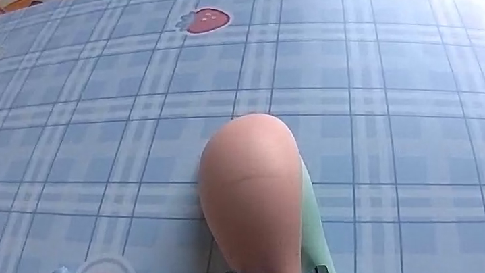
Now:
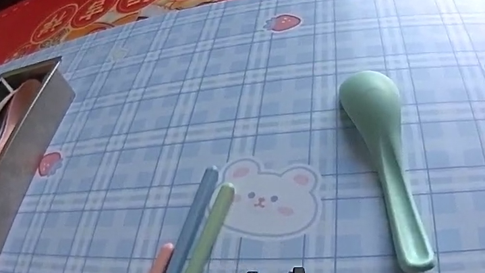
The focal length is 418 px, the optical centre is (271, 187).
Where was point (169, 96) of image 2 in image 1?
[32, 129]
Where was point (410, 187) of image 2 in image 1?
out of view
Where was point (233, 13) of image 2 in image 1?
[142, 1]
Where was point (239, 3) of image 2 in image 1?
out of view
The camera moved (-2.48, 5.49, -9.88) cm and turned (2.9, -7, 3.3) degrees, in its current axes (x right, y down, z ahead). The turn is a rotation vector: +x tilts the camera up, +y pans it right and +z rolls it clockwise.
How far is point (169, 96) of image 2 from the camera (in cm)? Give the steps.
Same point in image 1: (32, 129)
Lens distortion: too large to triangulate
Depth: about 30.7 cm
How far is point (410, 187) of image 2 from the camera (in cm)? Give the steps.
Same point in image 1: out of view, so can't triangulate
Depth: about 20.7 cm
